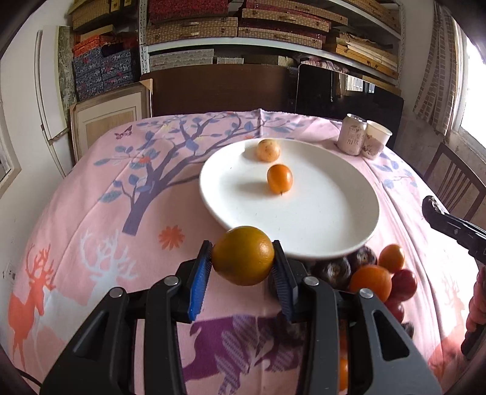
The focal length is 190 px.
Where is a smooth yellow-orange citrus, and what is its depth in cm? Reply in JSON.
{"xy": [243, 254], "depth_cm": 9.5}
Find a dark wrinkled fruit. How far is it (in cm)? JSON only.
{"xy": [363, 257], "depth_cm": 17.3}
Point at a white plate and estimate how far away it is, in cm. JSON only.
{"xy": [328, 214], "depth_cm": 23.4}
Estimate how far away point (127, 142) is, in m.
0.391
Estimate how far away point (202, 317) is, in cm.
14.4
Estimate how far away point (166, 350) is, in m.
0.039
